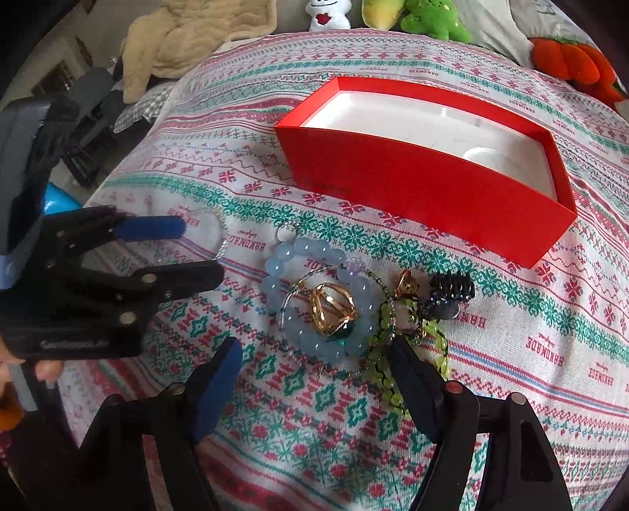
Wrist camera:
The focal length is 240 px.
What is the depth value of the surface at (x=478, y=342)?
About 10.0 centimeters.
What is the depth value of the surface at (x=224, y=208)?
About 17.6 centimeters.
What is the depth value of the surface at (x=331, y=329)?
About 11.7 centimeters.
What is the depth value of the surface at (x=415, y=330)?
About 11.2 centimeters.
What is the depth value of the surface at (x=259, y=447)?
About 9.5 centimeters.
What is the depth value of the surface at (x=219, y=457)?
About 9.4 centimeters.
